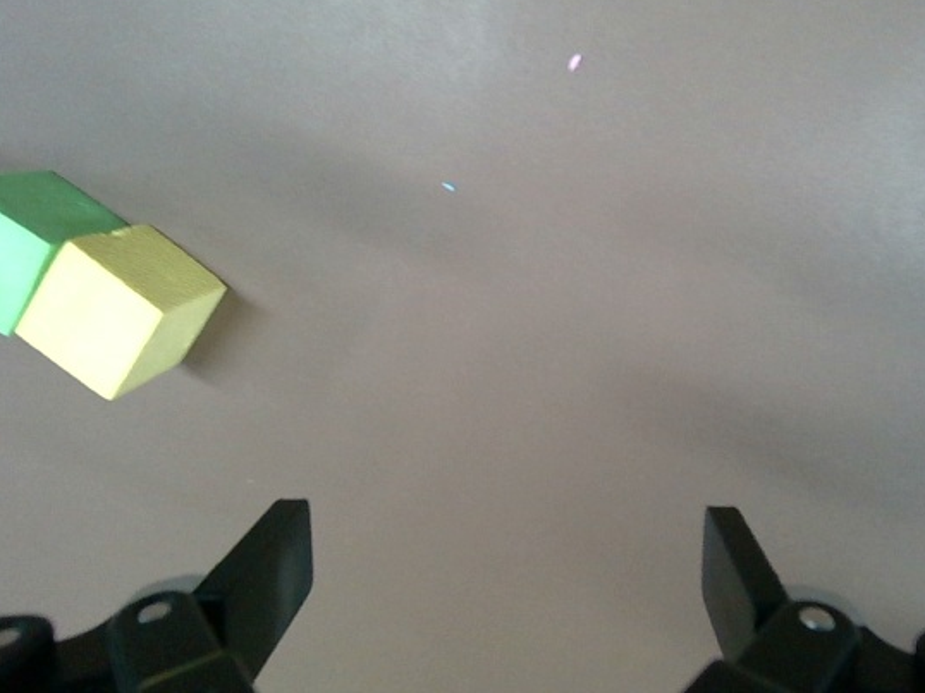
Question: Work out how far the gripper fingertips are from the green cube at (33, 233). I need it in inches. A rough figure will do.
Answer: Roughly 12 inches

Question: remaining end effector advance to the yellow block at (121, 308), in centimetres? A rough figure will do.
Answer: Roughly 17 centimetres

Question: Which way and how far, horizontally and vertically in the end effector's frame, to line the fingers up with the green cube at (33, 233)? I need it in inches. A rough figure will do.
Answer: 10 inches left; 3 inches up

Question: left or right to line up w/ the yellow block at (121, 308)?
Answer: Left

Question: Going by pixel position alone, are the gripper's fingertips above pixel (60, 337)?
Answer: No

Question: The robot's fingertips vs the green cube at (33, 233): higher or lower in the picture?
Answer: Lower

